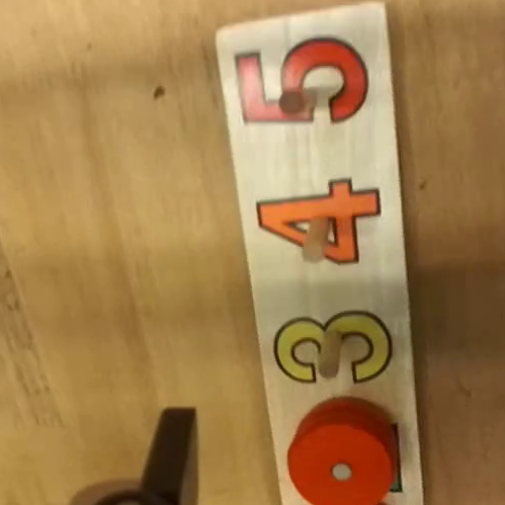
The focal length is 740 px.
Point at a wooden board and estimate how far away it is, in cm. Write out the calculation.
Location: (316, 155)
Edges: (255, 312), (407, 295)
Size in pixels = √((407 − 255)² + (312 − 295)²) = 153 px
True size ≈ 5.3 cm
Depth = focal length × true size ÷ size in pixels = 740 × 5.3 ÷ 153 = 25.6 cm
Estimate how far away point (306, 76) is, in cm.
23.4
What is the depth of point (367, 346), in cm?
25.9
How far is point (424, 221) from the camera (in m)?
0.254
